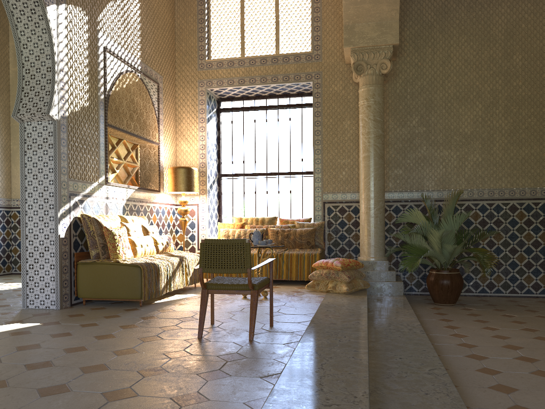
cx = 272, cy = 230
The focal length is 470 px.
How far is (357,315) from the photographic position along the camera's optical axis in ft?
23.3

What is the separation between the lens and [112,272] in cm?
794

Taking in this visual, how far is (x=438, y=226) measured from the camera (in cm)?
1033

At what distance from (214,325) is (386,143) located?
7.13m

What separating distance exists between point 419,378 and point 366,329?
144 centimetres

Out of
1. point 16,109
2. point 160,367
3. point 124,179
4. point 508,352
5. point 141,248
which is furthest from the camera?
point 124,179

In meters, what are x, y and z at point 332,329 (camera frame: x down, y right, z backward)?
(1.29, 0.79, -6.17)

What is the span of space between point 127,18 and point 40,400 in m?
8.72

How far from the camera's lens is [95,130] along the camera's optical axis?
8.82 metres

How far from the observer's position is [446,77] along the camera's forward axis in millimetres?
11260

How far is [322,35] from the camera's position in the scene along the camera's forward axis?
11.8 m

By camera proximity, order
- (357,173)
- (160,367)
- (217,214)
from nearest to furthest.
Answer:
(160,367) → (357,173) → (217,214)

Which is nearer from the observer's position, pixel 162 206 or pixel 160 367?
pixel 160 367

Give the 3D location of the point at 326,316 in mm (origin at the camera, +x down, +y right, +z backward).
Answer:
(1277, 805, -7020)

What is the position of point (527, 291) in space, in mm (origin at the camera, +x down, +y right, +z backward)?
(1401, 5941, -10971)

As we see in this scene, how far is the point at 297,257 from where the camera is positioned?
10.7m

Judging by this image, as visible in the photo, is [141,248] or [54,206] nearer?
[54,206]

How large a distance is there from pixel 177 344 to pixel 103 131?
5357 mm

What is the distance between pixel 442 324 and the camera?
8126 millimetres

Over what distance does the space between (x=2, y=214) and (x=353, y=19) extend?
35.1 feet

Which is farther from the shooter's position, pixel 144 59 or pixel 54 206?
pixel 144 59

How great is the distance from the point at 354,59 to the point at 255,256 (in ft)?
16.4

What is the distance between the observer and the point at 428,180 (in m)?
11.4
